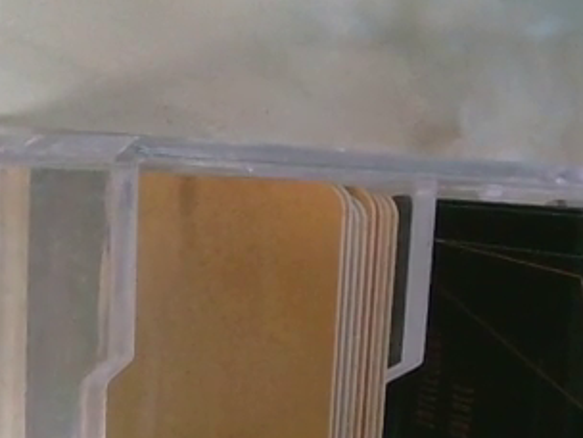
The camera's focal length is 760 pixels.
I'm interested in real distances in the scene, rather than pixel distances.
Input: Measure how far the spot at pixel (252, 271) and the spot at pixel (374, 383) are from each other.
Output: 19 mm.
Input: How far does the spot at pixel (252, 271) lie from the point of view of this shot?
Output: 86 mm.
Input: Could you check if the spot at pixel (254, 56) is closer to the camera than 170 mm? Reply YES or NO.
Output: YES.
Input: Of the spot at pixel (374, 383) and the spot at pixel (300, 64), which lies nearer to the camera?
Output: The spot at pixel (374, 383).
